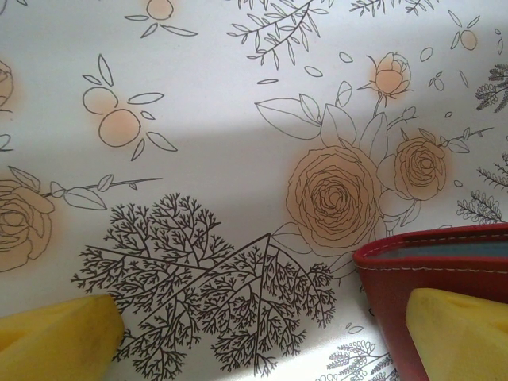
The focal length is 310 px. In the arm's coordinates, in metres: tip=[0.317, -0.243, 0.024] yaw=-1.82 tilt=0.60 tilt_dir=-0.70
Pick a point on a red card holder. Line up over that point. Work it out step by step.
Red card holder: at (457, 259)
Going straight down, the gripper lands at: (252, 295)
Gap right in the image ≈ 0.045 m
Gap up in the image ≈ 0.014 m
Image right, in the arm's axes = (cos(yaw), sin(yaw)) = (cos(-1.82), sin(-1.82)) = (-0.247, -0.969)
Image up, in the arm's axes = (-sin(yaw), cos(yaw)) = (0.969, -0.247)
Move = gap right * image right + gap up * image up = 0.045 * (-0.247, -0.969) + 0.014 * (0.969, -0.247) = (0.002, -0.047) m
Target = tip + move = (0.317, -0.243) + (0.002, -0.047) = (0.319, -0.290) m
Length of the move = sqrt(0.002^2 + (-0.047)^2) = 0.047 m
Lined up to begin with (within 0.02 m)? 0.047 >= 0.02, so no
